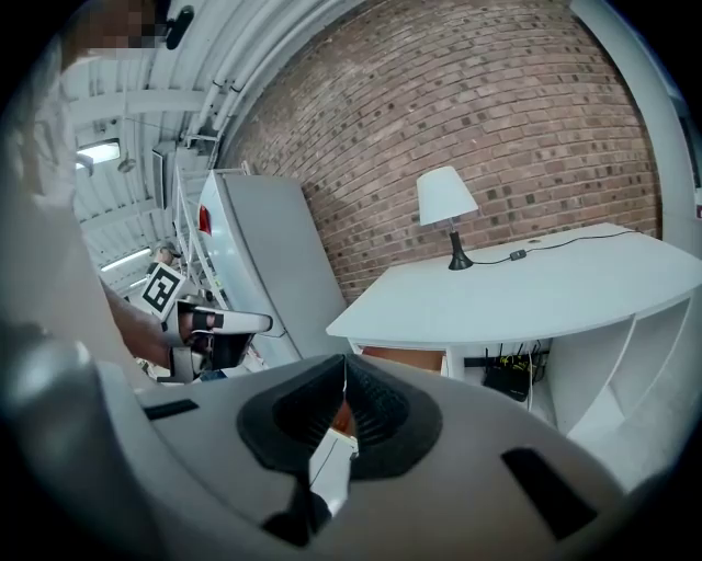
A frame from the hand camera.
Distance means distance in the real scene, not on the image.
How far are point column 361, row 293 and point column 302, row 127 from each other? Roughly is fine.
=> I'd say 126 centimetres.
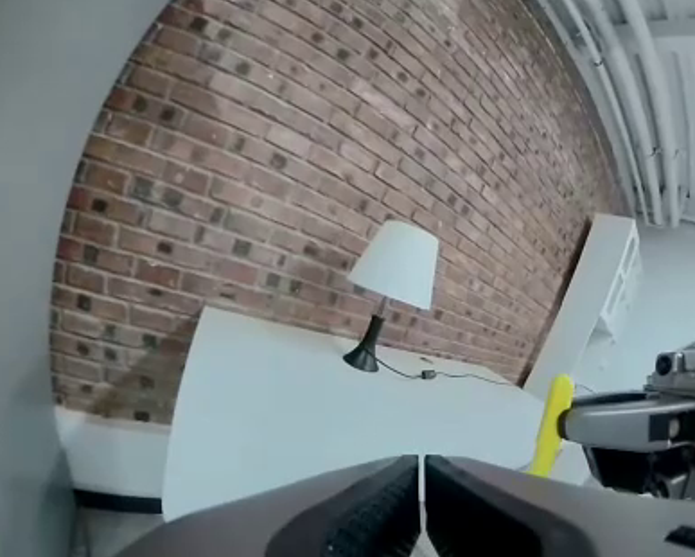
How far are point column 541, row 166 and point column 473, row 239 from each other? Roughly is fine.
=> I'd say 61 centimetres.
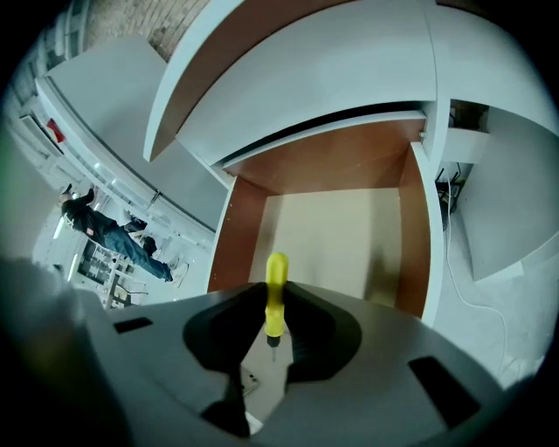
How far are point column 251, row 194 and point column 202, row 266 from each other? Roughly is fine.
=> I'd say 121 centimetres.
